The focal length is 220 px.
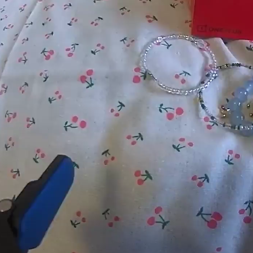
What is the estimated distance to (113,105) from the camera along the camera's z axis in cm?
18.0

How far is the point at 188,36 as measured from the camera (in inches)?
7.29

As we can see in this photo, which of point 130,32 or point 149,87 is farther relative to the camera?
point 130,32

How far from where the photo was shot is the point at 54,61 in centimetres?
21.1

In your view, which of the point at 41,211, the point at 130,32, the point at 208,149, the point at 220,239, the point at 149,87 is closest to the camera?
the point at 41,211

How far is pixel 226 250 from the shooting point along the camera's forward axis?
0.126 m

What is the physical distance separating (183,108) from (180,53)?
52 mm

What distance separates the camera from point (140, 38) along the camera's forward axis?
0.195 metres

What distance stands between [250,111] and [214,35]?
0.077 meters

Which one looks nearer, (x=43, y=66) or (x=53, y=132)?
(x=53, y=132)

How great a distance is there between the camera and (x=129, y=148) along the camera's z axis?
0.164 m

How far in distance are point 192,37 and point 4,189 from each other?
8.79 inches

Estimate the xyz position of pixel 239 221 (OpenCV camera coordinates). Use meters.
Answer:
(0.075, 0.069, 0.132)

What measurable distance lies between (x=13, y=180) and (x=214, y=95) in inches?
7.42

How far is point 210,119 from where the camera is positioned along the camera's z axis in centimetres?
16.1

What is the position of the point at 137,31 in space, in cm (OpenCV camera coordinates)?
(0.8, -9.0, 19.9)

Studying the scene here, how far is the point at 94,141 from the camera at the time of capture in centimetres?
17.3
